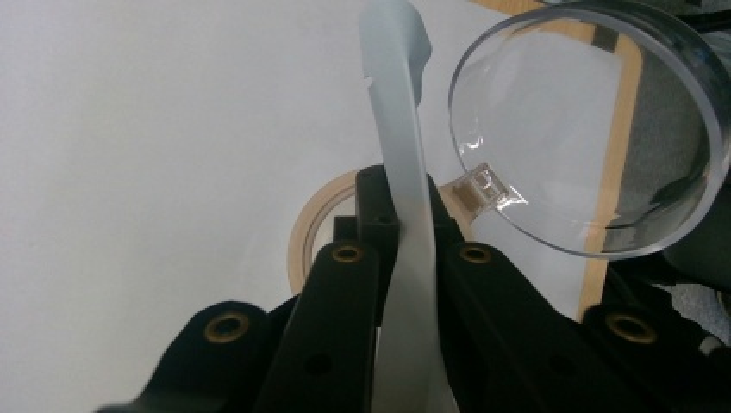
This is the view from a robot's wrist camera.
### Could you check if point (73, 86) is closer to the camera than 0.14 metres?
No

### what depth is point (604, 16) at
About 8 centimetres

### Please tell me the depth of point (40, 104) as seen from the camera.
About 24 centimetres

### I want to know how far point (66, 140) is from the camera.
About 24 centimetres

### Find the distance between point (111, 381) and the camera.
About 22 centimetres

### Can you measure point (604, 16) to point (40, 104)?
About 31 centimetres

